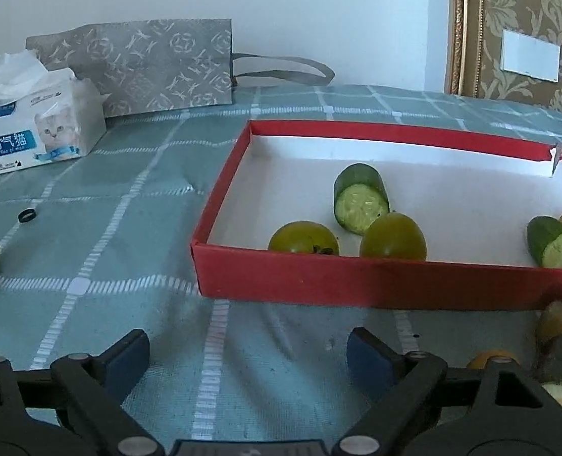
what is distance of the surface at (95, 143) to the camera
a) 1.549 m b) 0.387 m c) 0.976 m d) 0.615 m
b) 0.387 m
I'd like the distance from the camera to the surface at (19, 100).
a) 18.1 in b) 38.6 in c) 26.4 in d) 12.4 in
d) 12.4 in
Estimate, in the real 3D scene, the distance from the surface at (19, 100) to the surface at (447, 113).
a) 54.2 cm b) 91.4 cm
a) 54.2 cm
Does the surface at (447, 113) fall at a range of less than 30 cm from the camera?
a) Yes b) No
b) No
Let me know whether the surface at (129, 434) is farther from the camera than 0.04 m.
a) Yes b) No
a) Yes
